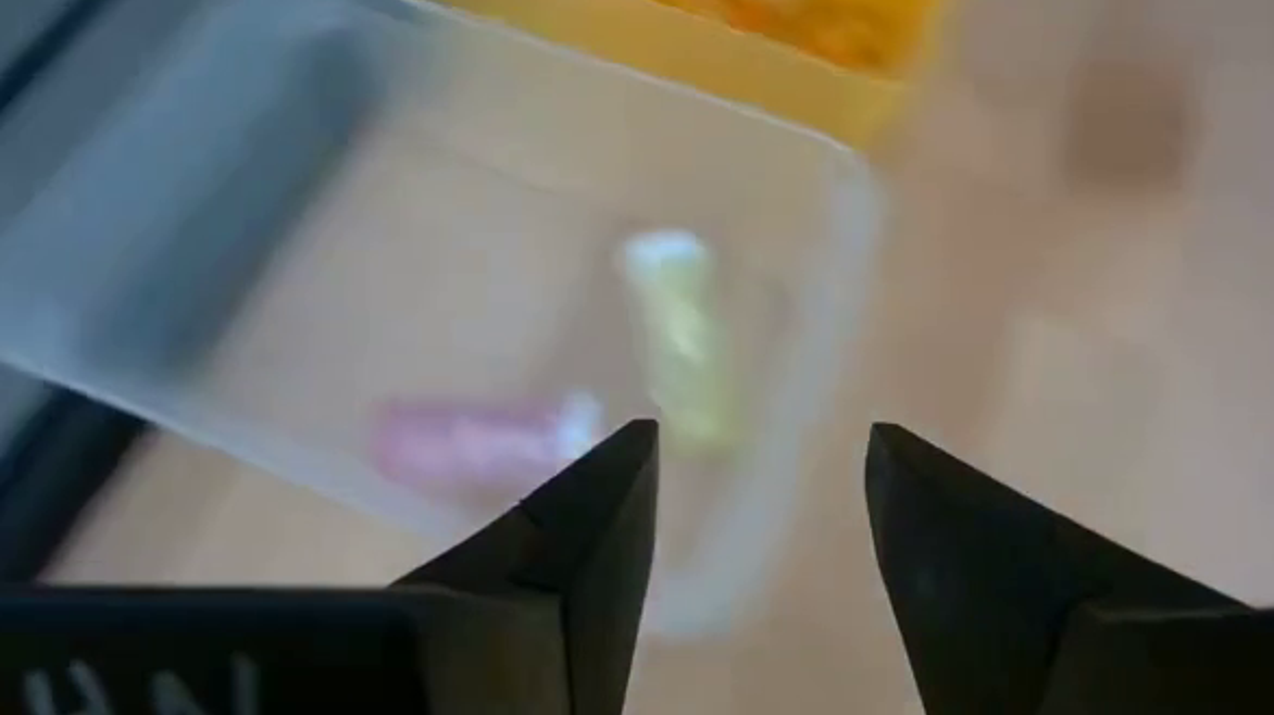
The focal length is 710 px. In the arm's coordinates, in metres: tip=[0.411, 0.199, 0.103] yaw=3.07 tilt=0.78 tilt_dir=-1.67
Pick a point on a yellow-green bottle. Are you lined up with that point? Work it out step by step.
Yellow-green bottle: at (679, 340)
Spot straight below the gripper: (728, 552)
Error right in the picture ~ -0.015 m
Error up in the picture ~ 0.067 m
Picture right, in the arm's axes = (cos(yaw), sin(yaw)) = (cos(3.07), sin(3.07)) = (-0.997, 0.072)
Picture up, in the arm's axes = (-sin(yaw), cos(yaw)) = (-0.072, -0.997)
Move = error right * picture right + error up * picture up = -0.015 * (-0.997, 0.072) + 0.067 * (-0.072, -0.997) = (0.010, -0.068) m
Target = tip + move = (0.411, 0.199) + (0.010, -0.068) = (0.421, 0.131) m
Distance to move = sqrt(0.010**2 + (-0.068)**2) = 0.069 m
Lined up (within 0.02 m)? 0.069 >= 0.02, so no
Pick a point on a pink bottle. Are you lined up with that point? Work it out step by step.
Pink bottle: at (470, 442)
Spot straight below the gripper: (728, 552)
Error right in the picture ~ -0.079 m
Error up in the picture ~ 0.032 m
Picture right, in the arm's axes = (cos(yaw), sin(yaw)) = (cos(3.07), sin(3.07)) = (-0.997, 0.072)
Picture up, in the arm's axes = (-sin(yaw), cos(yaw)) = (-0.072, -0.997)
Move = error right * picture right + error up * picture up = -0.079 * (-0.997, 0.072) + 0.032 * (-0.072, -0.997) = (0.076, -0.038) m
Target = tip + move = (0.411, 0.199) + (0.076, -0.038) = (0.487, 0.161) m
Distance to move = sqrt(0.076**2 + (-0.038)**2) = 0.085 m
Lined up (within 0.02 m)? 0.085 >= 0.02, so no
